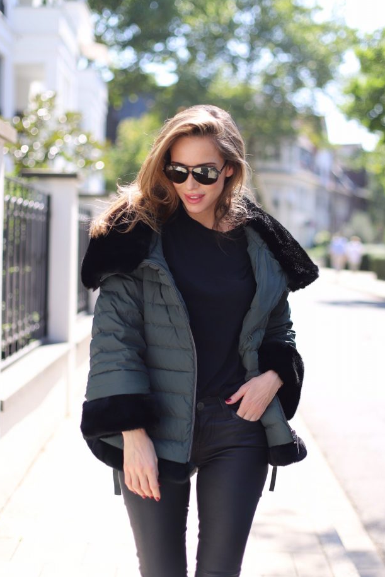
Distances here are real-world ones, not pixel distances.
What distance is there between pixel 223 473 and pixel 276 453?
179mm

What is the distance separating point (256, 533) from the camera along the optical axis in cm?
424

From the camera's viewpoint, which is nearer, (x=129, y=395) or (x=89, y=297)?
(x=129, y=395)

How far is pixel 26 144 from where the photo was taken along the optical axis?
10667 millimetres

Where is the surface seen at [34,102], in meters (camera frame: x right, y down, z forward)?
(-2.33, -2.75, 11.34)

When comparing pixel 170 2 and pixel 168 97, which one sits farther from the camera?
pixel 168 97

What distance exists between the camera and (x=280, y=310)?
2.52 m

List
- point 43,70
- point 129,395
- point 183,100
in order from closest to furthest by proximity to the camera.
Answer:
point 129,395, point 43,70, point 183,100

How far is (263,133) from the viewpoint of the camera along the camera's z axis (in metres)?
46.2

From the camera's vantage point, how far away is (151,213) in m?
2.35

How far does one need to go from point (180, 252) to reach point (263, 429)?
0.61 meters

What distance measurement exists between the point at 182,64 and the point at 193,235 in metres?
38.6

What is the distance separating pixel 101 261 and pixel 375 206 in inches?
3164

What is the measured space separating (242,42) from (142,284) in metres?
43.8

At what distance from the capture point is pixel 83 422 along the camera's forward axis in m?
2.24

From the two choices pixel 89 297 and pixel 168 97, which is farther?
pixel 168 97

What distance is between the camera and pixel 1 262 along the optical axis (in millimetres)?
4569

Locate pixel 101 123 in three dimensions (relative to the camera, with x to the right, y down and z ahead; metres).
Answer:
(-3.83, -6.93, 32.09)

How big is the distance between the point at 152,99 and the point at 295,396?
1665 inches

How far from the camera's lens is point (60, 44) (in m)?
21.3

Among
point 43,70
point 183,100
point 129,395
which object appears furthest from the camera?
point 183,100

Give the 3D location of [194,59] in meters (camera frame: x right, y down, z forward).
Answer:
(0.10, -12.00, 40.10)

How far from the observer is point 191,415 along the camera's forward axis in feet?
7.25
